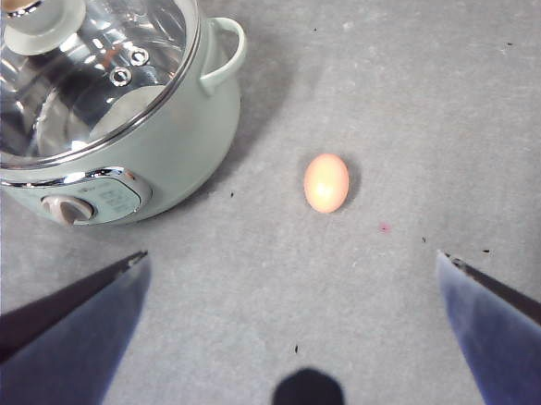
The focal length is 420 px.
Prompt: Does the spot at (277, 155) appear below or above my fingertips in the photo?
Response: Above

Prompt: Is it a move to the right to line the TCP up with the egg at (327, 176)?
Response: Yes

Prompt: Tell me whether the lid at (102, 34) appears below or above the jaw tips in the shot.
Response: Above

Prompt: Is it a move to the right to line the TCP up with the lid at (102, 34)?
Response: No

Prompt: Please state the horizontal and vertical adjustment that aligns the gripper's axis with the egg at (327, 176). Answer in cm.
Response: right by 2.3, down by 6.2

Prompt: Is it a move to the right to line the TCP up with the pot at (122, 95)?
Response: No

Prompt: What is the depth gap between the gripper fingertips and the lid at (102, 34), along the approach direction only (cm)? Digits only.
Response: 34.5

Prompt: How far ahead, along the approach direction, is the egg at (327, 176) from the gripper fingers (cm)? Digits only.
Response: 24.4

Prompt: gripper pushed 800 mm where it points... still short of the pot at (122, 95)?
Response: No

